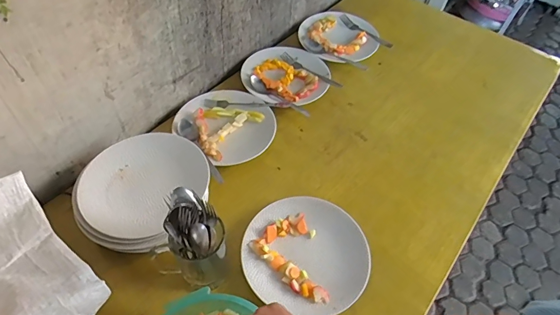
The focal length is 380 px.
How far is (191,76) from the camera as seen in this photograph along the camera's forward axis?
817 mm

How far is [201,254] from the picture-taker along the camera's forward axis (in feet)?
1.595

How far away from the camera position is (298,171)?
74.8 centimetres

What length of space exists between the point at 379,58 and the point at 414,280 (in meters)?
0.560

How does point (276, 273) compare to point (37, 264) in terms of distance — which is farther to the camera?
point (276, 273)

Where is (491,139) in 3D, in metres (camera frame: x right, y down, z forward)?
(0.457, -0.039, 0.829)

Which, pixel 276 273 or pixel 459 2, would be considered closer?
pixel 276 273

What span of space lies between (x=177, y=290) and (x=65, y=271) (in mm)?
163

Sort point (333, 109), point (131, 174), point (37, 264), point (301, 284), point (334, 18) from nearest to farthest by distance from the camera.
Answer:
point (37, 264) → point (301, 284) → point (131, 174) → point (333, 109) → point (334, 18)

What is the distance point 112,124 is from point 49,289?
0.330 m

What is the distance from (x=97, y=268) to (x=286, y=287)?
317 millimetres

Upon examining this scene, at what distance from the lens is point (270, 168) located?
0.745 meters

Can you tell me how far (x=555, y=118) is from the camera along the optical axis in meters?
2.075

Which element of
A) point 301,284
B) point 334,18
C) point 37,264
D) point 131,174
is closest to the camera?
point 37,264

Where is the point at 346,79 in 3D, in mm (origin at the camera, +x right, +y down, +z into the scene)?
(157, -182, 902)

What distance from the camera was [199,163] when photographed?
2.134ft

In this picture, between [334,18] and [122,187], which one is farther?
[334,18]

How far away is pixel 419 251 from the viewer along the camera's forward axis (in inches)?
25.99

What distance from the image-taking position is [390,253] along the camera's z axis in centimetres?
65.1

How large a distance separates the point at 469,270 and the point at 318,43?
42.84 inches

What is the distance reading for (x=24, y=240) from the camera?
50.7cm

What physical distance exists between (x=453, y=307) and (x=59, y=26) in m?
1.469

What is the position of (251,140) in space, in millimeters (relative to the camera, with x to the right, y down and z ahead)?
(-58, -33, 769)
